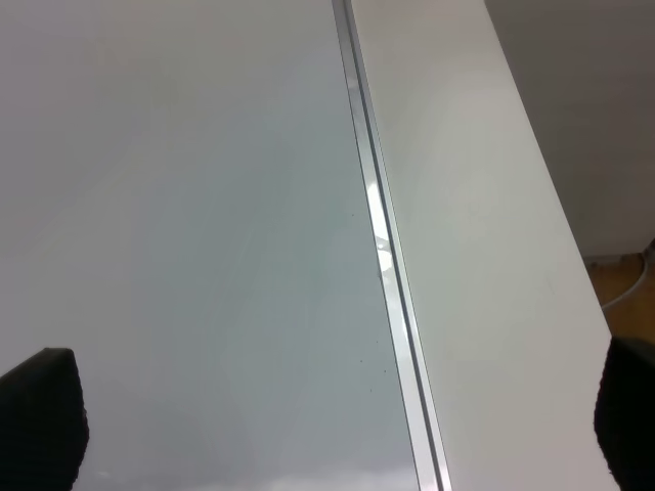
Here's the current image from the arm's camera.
Question: Guess how far pixel (554, 316) is from the lens. In inches, please. Number only.
Answer: 16.3

Question: Is pixel (28, 406) more distant from the camera than 3 in?
Answer: yes

Question: I'm checking: pixel (495, 374) further than 30 in from the camera?
Answer: no

Question: camera distance: pixel (493, 91) less than pixel (191, 163)?
Answer: no

Question: Pixel (391, 96) is how far from the camera? In inches, please. Number only.
Answer: 21.0

Question: How far away from the viewer does pixel (48, 370) sit? In inches, please. Number only.
Answer: 4.1

